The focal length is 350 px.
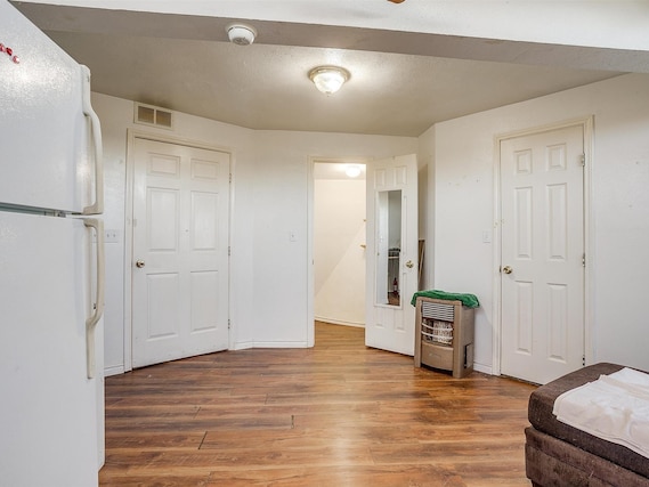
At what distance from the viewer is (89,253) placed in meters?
1.12

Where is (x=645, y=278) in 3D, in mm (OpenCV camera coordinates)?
(2116, 234, 2295)

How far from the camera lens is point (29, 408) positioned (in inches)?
33.9

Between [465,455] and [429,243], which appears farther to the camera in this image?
[429,243]

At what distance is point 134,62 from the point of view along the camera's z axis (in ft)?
7.75

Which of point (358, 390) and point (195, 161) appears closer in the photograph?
point (358, 390)

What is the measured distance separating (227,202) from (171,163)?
64 cm

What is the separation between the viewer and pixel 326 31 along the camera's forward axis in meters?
1.55

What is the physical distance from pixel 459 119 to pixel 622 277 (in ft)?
5.95

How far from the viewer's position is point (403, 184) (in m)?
3.58

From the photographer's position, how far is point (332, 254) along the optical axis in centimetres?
526

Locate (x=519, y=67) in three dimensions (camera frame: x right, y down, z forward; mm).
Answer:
(1295, -1166, 2316)

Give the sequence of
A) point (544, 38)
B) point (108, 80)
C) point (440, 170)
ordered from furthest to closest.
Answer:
1. point (440, 170)
2. point (108, 80)
3. point (544, 38)

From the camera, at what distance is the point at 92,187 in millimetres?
1162

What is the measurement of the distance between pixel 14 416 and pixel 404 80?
8.81 ft

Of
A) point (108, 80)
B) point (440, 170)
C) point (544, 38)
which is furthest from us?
point (440, 170)

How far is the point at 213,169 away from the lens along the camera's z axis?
356 cm

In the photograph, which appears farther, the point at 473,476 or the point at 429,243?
the point at 429,243

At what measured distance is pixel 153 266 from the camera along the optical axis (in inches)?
126

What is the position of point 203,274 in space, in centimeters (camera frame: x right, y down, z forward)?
(-120, 31, 350)

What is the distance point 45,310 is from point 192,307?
2.63 meters

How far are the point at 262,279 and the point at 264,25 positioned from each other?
104 inches

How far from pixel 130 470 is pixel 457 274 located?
9.17 ft
